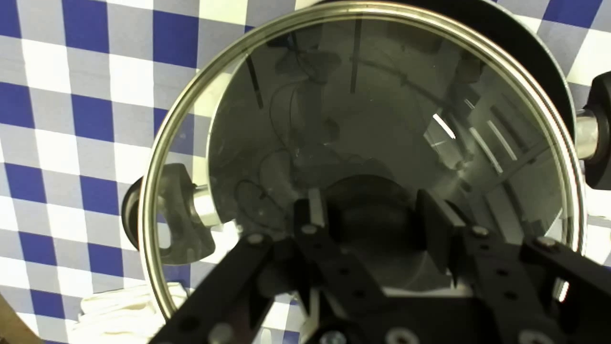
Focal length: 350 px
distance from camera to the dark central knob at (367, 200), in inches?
6.4
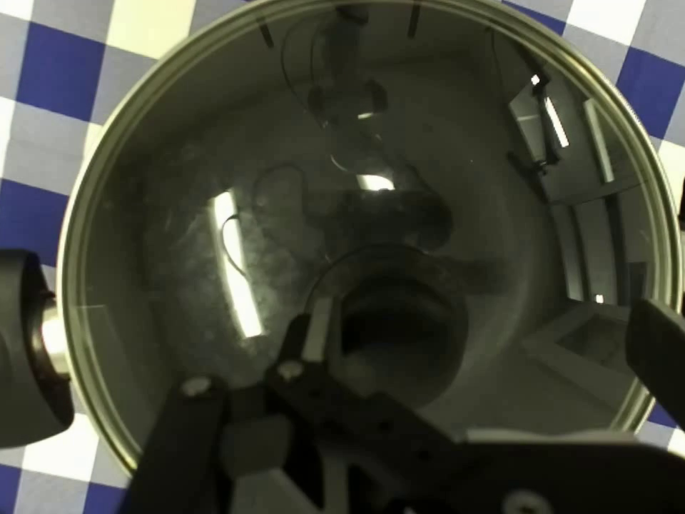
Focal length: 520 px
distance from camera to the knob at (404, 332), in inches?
6.7
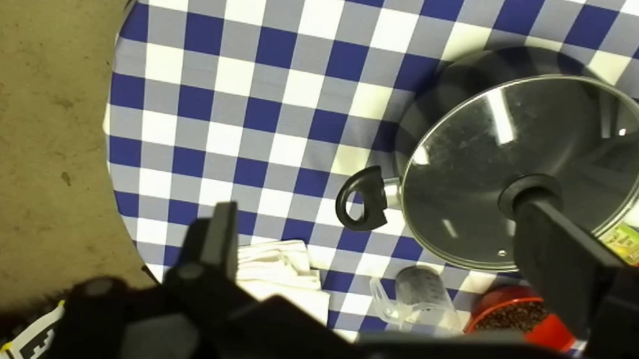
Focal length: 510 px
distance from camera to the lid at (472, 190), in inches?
22.3
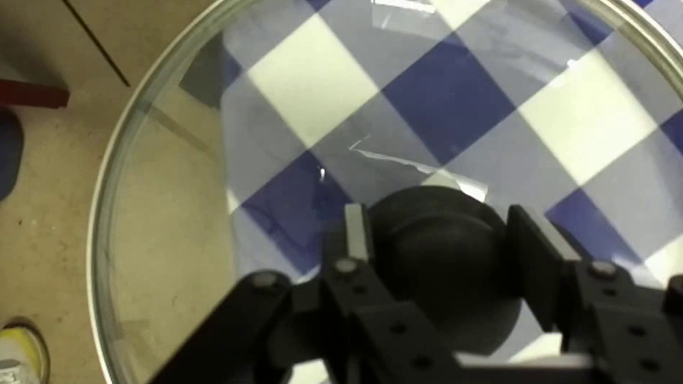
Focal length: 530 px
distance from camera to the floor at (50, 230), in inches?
40.5
